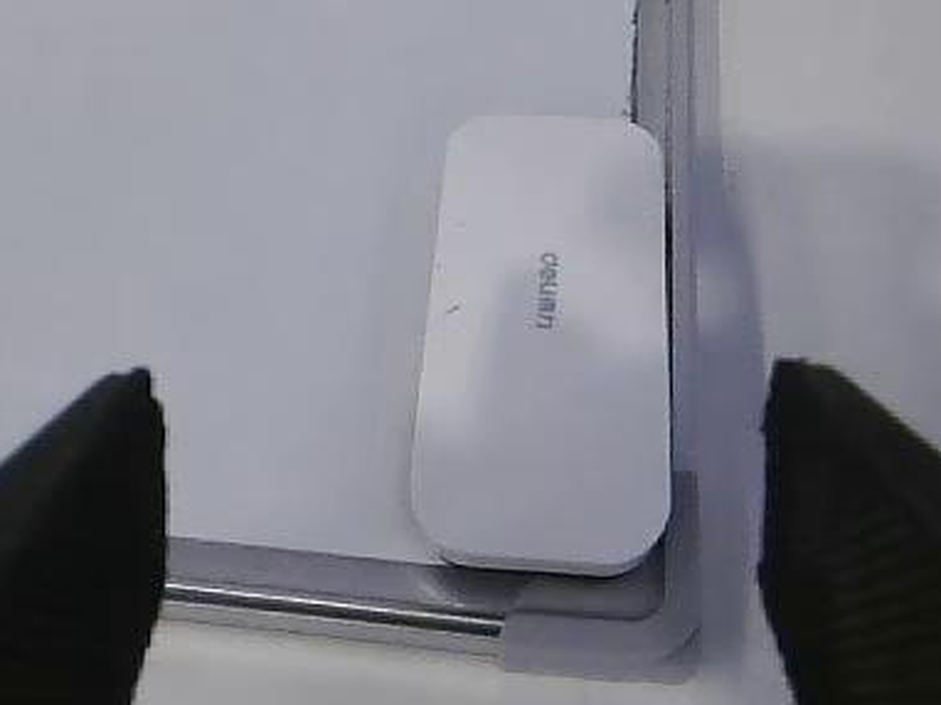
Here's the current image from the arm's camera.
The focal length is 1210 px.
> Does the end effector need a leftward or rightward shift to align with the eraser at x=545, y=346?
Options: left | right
right
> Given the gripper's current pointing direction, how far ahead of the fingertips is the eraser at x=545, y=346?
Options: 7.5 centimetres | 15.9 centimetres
15.9 centimetres
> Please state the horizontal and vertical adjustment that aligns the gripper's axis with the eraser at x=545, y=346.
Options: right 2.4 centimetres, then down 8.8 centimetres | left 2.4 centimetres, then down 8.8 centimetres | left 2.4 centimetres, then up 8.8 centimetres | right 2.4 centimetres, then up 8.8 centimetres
right 2.4 centimetres, then down 8.8 centimetres
